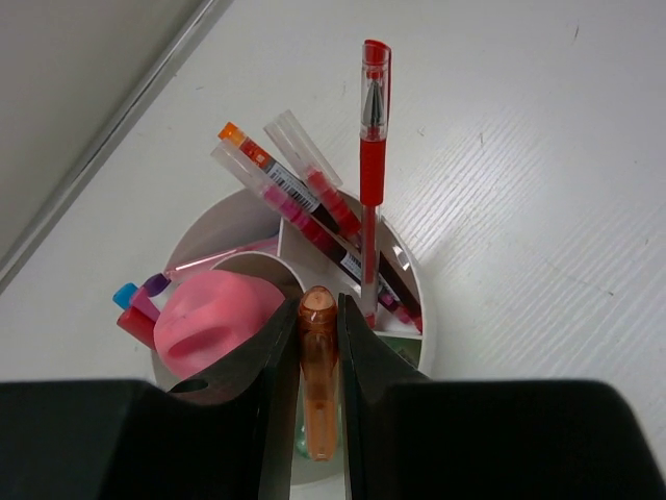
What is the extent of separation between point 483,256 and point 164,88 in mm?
322

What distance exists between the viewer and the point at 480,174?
0.898 feet

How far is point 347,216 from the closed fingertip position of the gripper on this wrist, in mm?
65

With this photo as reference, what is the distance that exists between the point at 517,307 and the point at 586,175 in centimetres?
9.3

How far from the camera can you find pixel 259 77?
0.35 metres

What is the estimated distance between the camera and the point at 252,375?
8.0 cm

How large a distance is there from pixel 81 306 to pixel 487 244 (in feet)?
1.14

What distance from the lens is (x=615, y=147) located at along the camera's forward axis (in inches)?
9.86

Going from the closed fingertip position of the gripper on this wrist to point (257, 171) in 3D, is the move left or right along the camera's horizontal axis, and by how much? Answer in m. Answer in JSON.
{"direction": "left", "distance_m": 0.031}

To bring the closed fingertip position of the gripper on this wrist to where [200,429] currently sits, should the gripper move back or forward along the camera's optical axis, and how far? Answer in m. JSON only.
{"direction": "back", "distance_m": 0.104}

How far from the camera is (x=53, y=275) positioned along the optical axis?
386mm

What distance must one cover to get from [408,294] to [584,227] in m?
0.12

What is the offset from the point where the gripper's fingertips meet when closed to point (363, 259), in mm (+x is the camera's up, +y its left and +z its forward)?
(16, -19, 55)

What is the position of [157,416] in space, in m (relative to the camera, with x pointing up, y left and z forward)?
(-0.015, 0.016, 0.036)

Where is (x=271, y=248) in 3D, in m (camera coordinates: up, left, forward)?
(0.002, 0.033, 0.211)

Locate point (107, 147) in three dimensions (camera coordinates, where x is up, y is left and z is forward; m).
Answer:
(0.104, 0.223, 0.400)

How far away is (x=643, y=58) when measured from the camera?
25.5 cm

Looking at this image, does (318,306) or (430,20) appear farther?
(430,20)

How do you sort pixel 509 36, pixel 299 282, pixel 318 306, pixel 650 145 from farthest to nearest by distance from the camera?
pixel 509 36 > pixel 650 145 > pixel 299 282 > pixel 318 306

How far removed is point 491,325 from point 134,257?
0.29 meters

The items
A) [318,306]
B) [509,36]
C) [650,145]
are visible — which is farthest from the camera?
[509,36]

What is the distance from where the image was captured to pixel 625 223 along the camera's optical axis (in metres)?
0.24

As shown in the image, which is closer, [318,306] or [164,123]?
[318,306]

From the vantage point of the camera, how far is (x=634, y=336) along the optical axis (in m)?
0.23

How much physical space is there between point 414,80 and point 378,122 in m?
0.17

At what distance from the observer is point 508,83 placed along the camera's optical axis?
0.916 ft

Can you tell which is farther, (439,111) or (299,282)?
(439,111)
